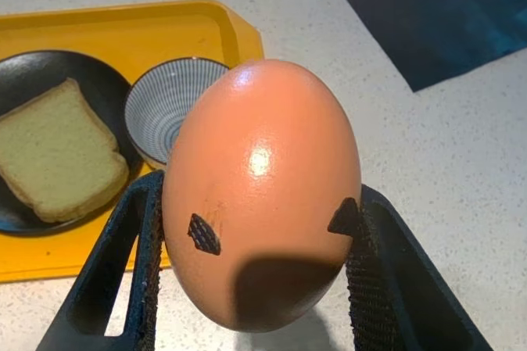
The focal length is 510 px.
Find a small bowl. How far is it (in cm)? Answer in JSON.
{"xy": [167, 89], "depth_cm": 47.7}
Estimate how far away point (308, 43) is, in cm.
55.5
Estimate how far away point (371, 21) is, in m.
0.56
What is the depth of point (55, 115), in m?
0.49
